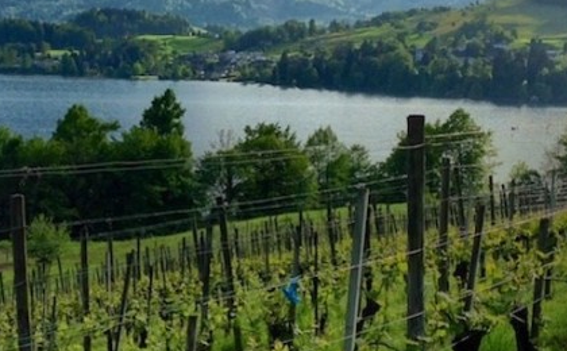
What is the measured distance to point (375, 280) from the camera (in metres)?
18.0

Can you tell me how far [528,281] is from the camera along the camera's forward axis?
1026 cm

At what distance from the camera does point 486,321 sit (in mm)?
9458

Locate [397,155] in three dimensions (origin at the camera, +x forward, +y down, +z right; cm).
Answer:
(5108, -91, 525)

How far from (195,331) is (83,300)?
11.9m

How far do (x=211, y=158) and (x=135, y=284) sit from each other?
17779mm

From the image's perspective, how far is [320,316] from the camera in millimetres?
16995

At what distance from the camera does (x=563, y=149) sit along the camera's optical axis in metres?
67.7

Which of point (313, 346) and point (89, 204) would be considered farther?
point (89, 204)

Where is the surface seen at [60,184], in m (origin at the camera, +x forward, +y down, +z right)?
(59.31, 0.49, -12.35)

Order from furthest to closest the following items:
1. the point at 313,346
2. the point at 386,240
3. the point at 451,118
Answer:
the point at 451,118 > the point at 386,240 > the point at 313,346

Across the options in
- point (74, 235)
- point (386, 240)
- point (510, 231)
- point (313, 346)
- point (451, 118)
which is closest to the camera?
point (313, 346)

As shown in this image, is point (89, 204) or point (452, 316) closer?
point (452, 316)

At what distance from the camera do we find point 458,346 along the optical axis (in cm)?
917

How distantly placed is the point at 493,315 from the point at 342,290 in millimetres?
7437

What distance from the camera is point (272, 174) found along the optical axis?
5699cm

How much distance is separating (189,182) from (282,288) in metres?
47.1

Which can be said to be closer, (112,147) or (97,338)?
(97,338)

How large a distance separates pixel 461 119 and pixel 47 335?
5705 centimetres

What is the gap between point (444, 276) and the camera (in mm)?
15262

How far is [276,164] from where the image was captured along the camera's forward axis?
57914 mm

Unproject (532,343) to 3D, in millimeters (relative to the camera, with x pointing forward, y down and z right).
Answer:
(10331, 1560, 2300)

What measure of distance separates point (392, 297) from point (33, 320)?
6927 millimetres
